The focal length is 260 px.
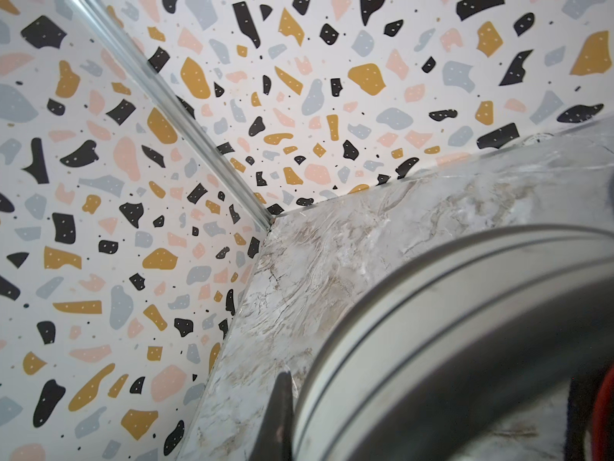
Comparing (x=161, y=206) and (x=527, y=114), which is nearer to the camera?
(x=527, y=114)

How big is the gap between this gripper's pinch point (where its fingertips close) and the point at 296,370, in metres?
0.311

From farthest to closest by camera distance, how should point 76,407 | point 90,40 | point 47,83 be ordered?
1. point 90,40
2. point 47,83
3. point 76,407

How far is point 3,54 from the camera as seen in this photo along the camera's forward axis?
369 mm

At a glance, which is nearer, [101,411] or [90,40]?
[101,411]

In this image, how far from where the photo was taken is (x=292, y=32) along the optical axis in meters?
0.421

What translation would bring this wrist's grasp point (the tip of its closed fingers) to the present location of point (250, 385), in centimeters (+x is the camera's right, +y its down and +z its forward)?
(-8.8, 17.2, 30.3)

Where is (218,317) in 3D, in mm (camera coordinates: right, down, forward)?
(-198, 182, 562)

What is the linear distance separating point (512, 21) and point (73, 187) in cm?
66.7

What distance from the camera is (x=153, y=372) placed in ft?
1.435

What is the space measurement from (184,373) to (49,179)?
372 mm

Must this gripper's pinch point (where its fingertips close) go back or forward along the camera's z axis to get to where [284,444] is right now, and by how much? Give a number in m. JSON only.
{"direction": "back", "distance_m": 0.030}

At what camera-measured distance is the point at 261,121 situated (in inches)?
21.22

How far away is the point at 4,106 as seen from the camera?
359mm

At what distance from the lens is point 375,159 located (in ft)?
1.765

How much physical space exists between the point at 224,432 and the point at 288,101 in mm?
528

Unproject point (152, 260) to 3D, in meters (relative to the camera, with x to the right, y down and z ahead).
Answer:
(-0.289, 0.053, 0.476)

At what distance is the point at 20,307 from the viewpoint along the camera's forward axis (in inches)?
13.01

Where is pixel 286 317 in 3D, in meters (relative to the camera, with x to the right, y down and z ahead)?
(-0.037, 0.143, 0.444)

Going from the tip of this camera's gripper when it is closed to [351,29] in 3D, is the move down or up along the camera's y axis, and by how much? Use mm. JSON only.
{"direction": "up", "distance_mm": 337}

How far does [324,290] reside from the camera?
438 millimetres

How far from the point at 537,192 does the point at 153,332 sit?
2.080 feet

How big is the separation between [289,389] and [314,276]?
392mm

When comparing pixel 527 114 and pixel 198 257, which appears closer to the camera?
pixel 527 114

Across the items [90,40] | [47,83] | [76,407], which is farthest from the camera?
[90,40]

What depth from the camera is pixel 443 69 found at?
40.8 centimetres

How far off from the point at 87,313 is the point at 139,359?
0.108m
